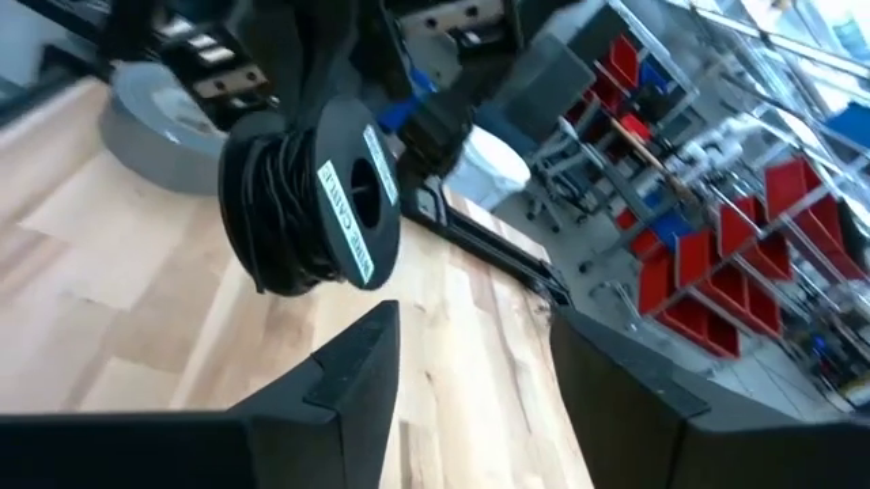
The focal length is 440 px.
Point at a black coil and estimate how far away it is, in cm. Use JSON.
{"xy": [286, 232], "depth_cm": 13.1}
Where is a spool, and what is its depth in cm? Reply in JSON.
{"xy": [348, 156], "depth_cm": 14.5}
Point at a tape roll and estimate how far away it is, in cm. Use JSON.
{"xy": [161, 136], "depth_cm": 36.5}
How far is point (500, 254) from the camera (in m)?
0.73
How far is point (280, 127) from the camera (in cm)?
14.7
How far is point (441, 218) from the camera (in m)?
0.66
